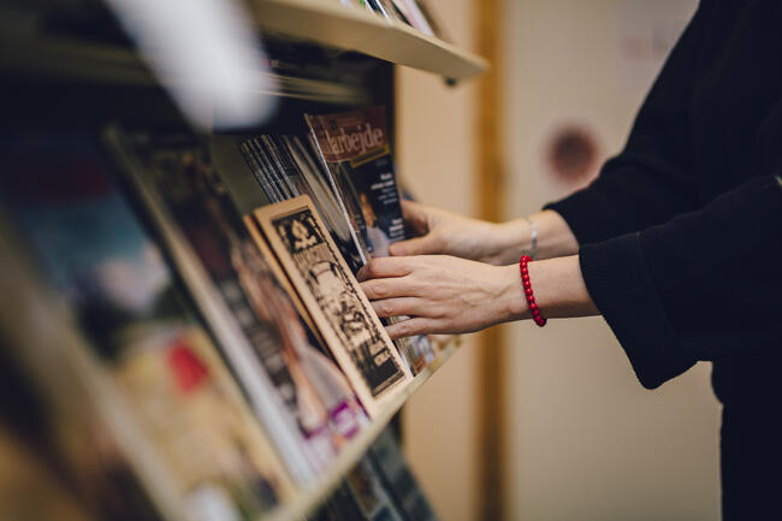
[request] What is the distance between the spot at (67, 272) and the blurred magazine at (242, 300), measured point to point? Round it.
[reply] ~11 cm
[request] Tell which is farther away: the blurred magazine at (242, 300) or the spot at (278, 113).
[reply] the spot at (278, 113)
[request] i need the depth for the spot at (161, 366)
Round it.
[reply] ~35 cm
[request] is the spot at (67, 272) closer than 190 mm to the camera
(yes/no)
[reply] no
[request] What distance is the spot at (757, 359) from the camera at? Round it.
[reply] ~58 cm
